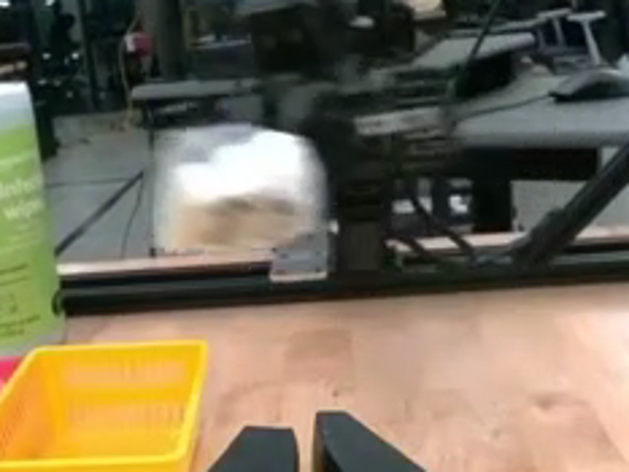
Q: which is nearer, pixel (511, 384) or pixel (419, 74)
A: pixel (419, 74)
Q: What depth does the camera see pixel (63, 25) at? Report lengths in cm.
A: around 494 centimetres
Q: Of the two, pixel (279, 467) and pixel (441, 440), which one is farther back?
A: pixel (441, 440)
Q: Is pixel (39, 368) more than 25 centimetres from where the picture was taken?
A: yes
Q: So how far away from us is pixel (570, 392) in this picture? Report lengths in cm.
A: around 56 centimetres
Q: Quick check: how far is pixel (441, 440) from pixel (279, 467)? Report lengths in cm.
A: around 44 centimetres
